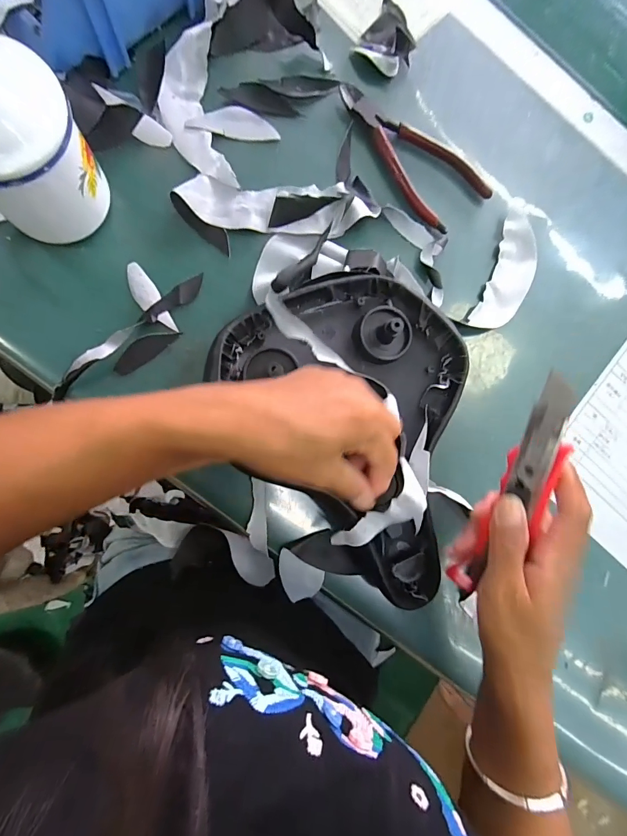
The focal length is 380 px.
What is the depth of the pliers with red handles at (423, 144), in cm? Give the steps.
Edge pixels: (339, 85), (490, 198)
Physical span ≈ 16.9 cm
Apparent span = √((490 − 339)² + (198 − 85)²) = 189 px
Depth = focal length × physical span ÷ apparent span = 380 × 16.9 ÷ 189 = 34.0 cm
